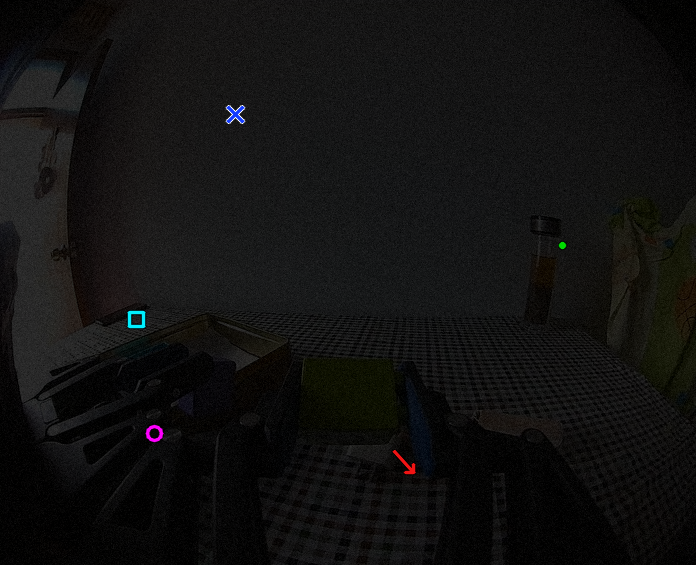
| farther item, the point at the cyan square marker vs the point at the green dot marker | The point at the cyan square marker. |
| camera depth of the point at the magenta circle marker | 6.7 centimeters. |
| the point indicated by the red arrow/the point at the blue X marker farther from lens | The point at the blue X marker. |
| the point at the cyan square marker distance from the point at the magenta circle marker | 64.3 centimeters. |
